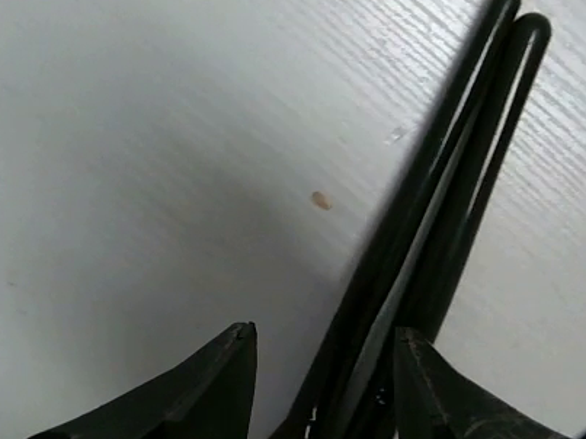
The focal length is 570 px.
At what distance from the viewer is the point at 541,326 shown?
17.1 centimetres

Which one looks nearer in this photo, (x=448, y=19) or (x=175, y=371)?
(x=175, y=371)

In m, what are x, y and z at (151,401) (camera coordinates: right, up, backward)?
(-0.023, -0.030, -0.092)

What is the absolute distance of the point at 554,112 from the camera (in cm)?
16.0

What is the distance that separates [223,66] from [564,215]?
0.108m

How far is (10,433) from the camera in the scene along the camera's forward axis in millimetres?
190

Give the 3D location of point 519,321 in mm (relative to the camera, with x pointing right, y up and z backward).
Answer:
(71, -32, -172)

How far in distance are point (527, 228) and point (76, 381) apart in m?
0.149

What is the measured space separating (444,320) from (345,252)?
0.038 meters

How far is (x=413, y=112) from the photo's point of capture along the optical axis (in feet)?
0.534

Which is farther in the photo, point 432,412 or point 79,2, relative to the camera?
point 79,2

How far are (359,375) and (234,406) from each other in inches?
2.21

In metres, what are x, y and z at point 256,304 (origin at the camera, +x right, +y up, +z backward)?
(-0.011, -0.026, -0.176)

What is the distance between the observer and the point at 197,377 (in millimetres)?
105

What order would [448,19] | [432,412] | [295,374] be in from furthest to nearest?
[295,374]
[448,19]
[432,412]

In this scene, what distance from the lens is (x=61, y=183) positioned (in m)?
0.174

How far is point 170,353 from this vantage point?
18.1 centimetres

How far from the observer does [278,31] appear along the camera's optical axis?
0.162m

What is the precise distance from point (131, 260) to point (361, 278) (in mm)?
70

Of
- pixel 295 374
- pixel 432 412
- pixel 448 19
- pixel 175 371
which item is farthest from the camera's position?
pixel 295 374

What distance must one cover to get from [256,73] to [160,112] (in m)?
0.029

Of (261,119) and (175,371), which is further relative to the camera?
(261,119)

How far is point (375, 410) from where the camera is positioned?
0.172 metres
